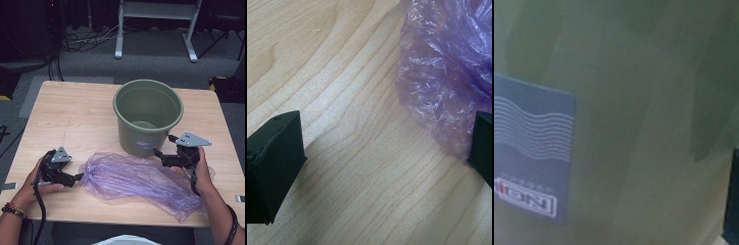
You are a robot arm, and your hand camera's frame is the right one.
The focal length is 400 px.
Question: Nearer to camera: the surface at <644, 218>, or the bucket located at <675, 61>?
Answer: Between the surface at <644, 218> and the bucket located at <675, 61>, the lens is nearest to the bucket located at <675, 61>.

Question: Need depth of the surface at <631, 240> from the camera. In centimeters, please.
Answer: The camera sees the surface at <631, 240> at a depth of 13.5 cm.

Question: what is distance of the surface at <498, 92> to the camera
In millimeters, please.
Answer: From where the picture was taken, the surface at <498, 92> is about 93 mm away.

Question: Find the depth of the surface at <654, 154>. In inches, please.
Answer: The camera sees the surface at <654, 154> at a depth of 4.2 in.

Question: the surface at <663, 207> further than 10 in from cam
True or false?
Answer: False.

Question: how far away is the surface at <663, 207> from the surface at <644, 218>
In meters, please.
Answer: The direct distance between the surface at <644, 218> and the surface at <663, 207> works out to 0.008 m.

